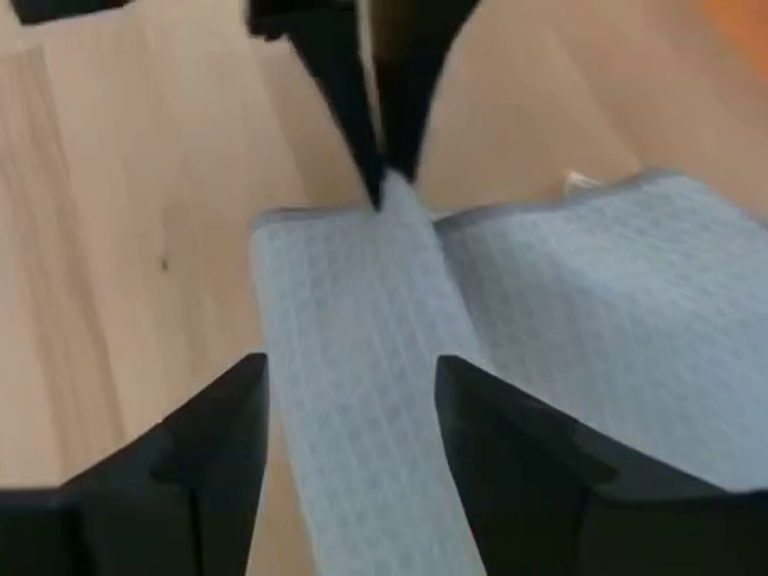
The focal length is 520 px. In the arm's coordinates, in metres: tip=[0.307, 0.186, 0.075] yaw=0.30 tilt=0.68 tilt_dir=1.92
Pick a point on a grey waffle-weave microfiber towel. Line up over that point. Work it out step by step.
Grey waffle-weave microfiber towel: pixel (620, 295)
Going straight down, the gripper lands at: (353, 411)
Gap right in the image ≈ 0.104 m
Gap up in the image ≈ 0.044 m
Image right, in the arm's axes = (cos(yaw), sin(yaw)) = (cos(0.30), sin(0.30)) = (0.955, 0.296)
Image up, in the arm's axes = (-sin(yaw), cos(yaw)) = (-0.296, 0.955)
Move = gap right * image right + gap up * image up = 0.104 * (0.955, 0.296) + 0.044 * (-0.296, 0.955) = (0.086, 0.073) m
Goal = tip + move = (0.307, 0.186) + (0.086, 0.073) = (0.393, 0.259) m
Distance to move = sqrt(0.086^2 + 0.073^2) = 0.113 m
Lined up before moving (within 0.02 m)? 0.113 >= 0.02, so no
